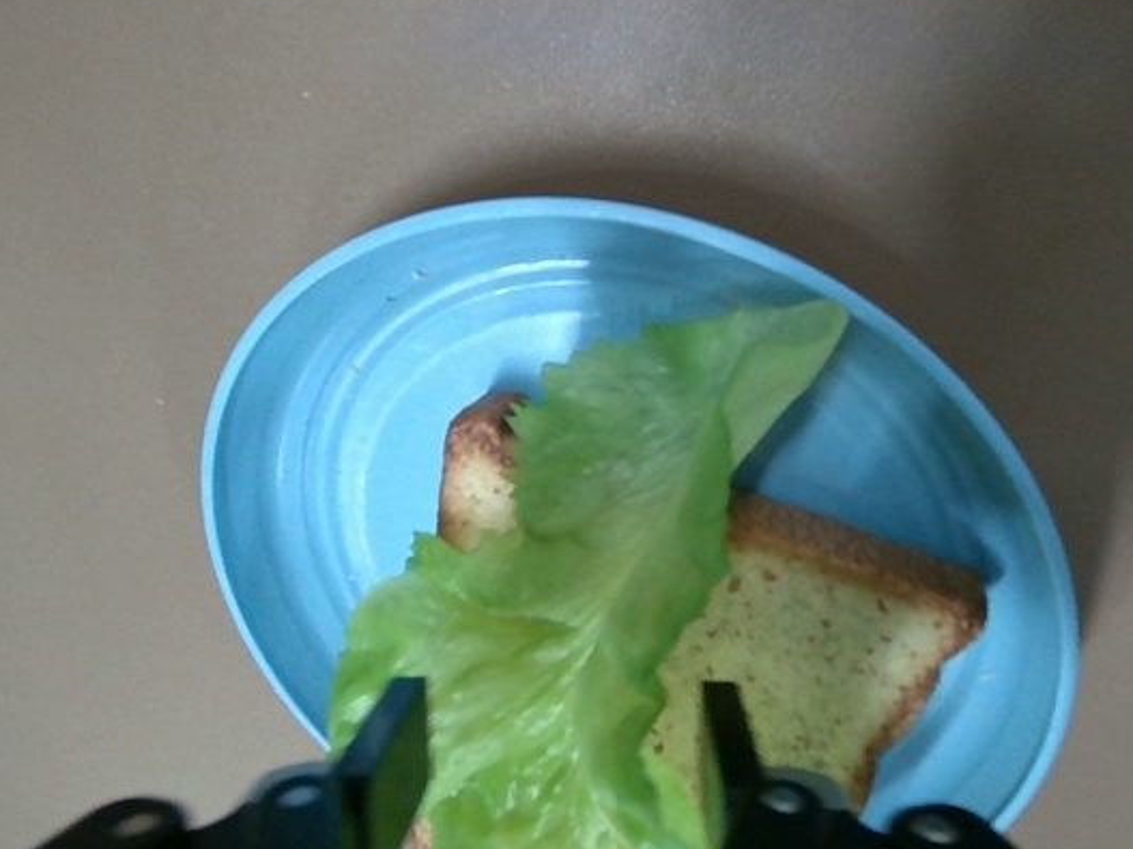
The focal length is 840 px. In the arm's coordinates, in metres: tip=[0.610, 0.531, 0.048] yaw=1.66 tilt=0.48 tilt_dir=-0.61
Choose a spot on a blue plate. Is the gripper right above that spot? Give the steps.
Blue plate: at (319, 463)
Where the gripper would land: (567, 725)
Error right in the image ≈ -0.084 m
Error up in the image ≈ 0.021 m
Image right, in the arm's axes = (cos(yaw), sin(yaw)) = (cos(1.66), sin(1.66)) = (-0.089, 0.996)
Image up, in the arm's axes = (-sin(yaw), cos(yaw)) = (-0.996, -0.089)
Move = error right × image right + error up × image up = -0.084 × (-0.089, 0.996) + 0.021 × (-0.996, -0.089) = (-0.013, -0.086) m
Goal = tip + move = (0.610, 0.531) + (-0.013, -0.086) = (0.597, 0.445) m
Length of the move = √((-0.013)² + (-0.086)²) = 0.087 m
Lined up (within 0.02 m)? 0.087 ≥ 0.02, so no
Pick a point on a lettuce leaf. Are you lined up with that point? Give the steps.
Lettuce leaf: at (577, 592)
Where the gripper would land: (567, 725)
Error right in the image ≈ 0.002 m
Error up in the image ≈ 0.029 m
Image right, in the arm's axes = (cos(yaw), sin(yaw)) = (cos(1.66), sin(1.66)) = (-0.089, 0.996)
Image up, in the arm's axes = (-sin(yaw), cos(yaw)) = (-0.996, -0.089)
Move = error right × image right + error up × image up = 0.002 × (-0.089, 0.996) + 0.029 × (-0.996, -0.089) = (-0.029, -0.001) m
Goal = tip + move = (0.610, 0.531) + (-0.029, -0.001) = (0.581, 0.530) m
Length of the move = √((-0.029)² + (-0.001)²) = 0.029 m
Lined up (within 0.02 m)? 0.029 ≥ 0.02, so no
